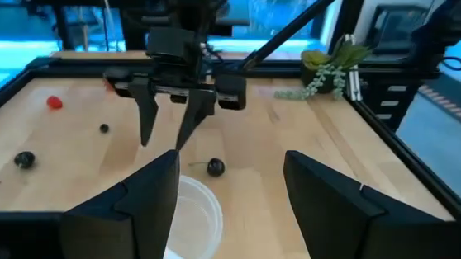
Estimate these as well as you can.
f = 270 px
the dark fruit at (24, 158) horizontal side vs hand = left
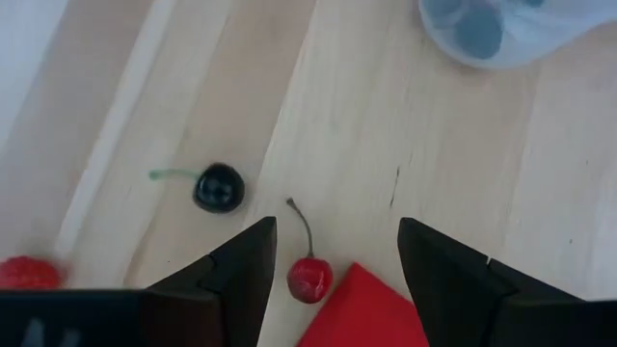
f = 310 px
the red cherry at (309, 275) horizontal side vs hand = left
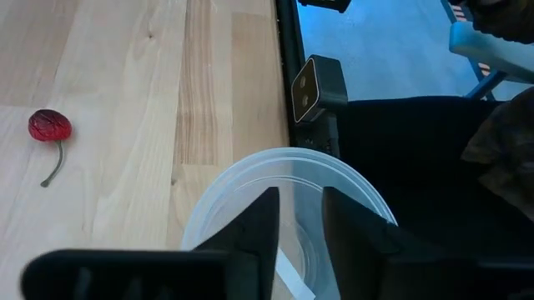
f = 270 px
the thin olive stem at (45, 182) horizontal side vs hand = left
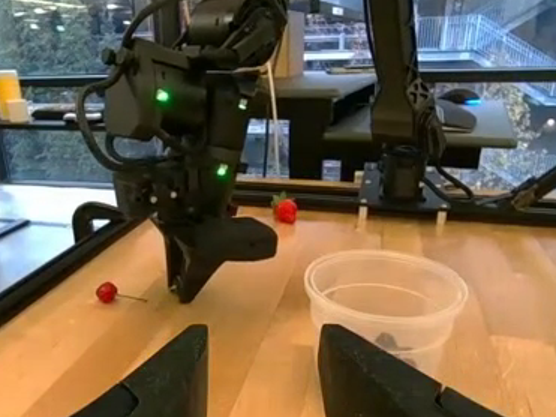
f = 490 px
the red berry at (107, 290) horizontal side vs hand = left
